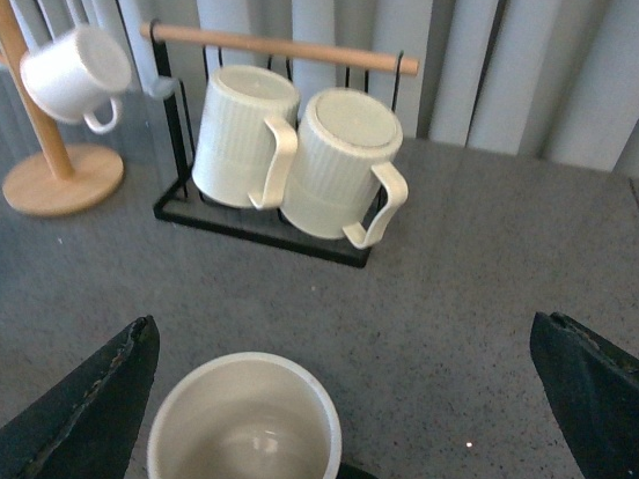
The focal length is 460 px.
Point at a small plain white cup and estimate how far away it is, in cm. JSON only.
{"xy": [248, 425], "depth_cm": 30.4}
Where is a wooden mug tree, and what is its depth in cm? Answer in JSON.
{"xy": [63, 181], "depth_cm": 51.8}
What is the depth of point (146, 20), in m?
0.625
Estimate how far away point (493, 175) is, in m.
0.548
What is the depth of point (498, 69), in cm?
53.1
